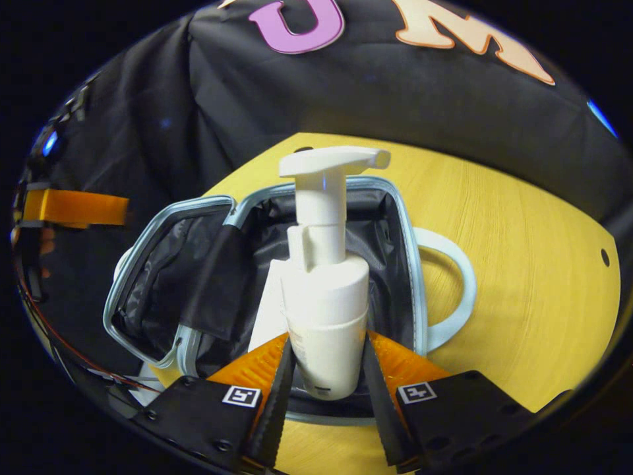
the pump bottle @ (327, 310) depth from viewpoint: 8.7 centimetres
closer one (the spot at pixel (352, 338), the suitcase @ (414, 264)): the spot at pixel (352, 338)
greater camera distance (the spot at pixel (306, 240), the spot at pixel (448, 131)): the spot at pixel (448, 131)
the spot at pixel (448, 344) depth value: 17.8 centimetres
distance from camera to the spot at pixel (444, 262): 25.1 centimetres
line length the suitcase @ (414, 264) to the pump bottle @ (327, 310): 13.3 centimetres
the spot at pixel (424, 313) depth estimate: 15.0 centimetres
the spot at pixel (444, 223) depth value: 29.6 centimetres
